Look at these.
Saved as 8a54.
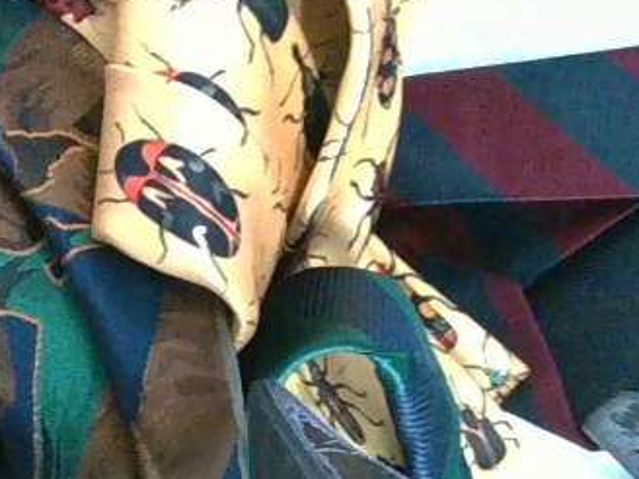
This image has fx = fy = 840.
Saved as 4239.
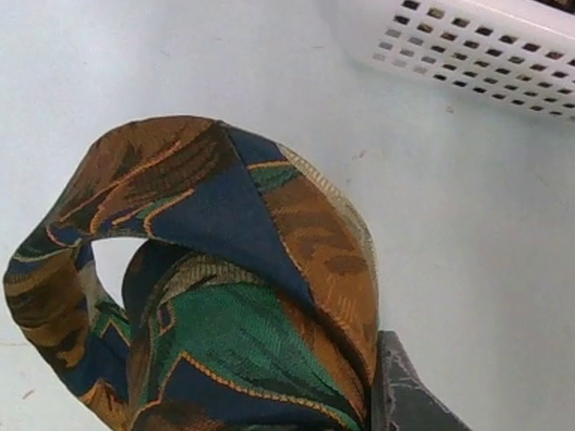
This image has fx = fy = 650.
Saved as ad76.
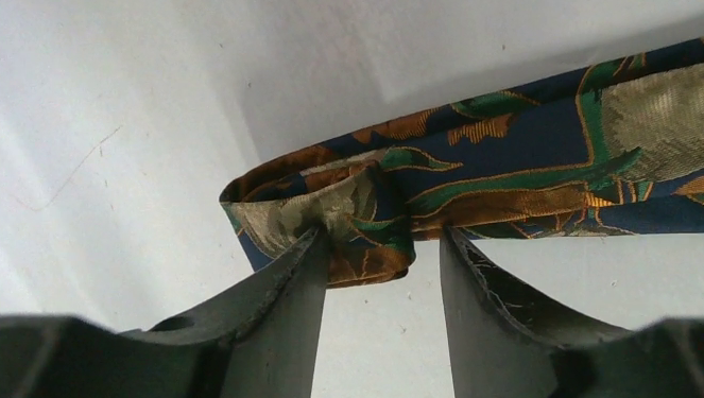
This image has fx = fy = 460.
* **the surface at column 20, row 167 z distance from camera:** 318 millimetres.
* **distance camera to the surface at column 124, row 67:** 222 millimetres.
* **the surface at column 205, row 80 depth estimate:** 197 millimetres.
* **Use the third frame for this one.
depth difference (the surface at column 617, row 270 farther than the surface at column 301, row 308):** 38 millimetres.
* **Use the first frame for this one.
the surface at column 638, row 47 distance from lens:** 224 millimetres.
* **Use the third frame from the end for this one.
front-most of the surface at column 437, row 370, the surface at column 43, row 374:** The surface at column 43, row 374.
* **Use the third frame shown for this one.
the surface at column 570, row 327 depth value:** 68 millimetres.
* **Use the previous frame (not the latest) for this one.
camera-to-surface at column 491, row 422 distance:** 274 millimetres.
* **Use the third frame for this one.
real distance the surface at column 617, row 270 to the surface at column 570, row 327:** 83 millimetres.
